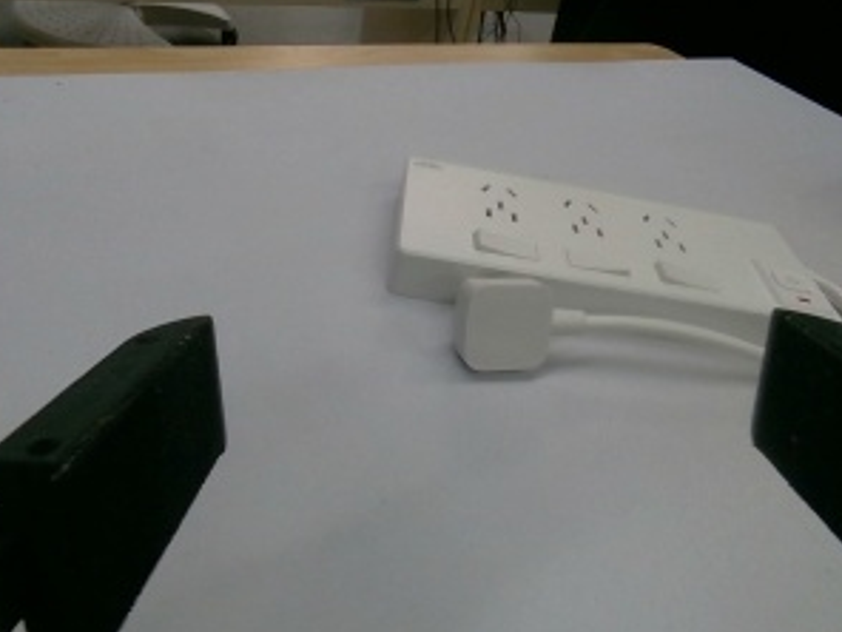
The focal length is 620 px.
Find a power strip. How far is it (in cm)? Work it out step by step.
Location: (630, 254)
Edge pixels: (401, 225), (817, 285)
Apparent size = √((817 − 401)² + (285 − 225)²) = 420 px
True size ≈ 20.8 cm
Depth = focal length × true size ÷ apparent size = 620 × 20.8 ÷ 420 = 30.7 cm
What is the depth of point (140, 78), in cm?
39.3
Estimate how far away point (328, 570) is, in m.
0.18
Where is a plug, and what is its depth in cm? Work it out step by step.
Location: (504, 306)
Edge pixels: (456, 325), (550, 325)
Apparent size = 550 − 456 = 94 px
True size ≈ 3.8 cm
Depth = focal length × true size ÷ apparent size = 620 × 3.8 ÷ 94 = 25.1 cm
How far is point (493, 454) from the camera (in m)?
0.22
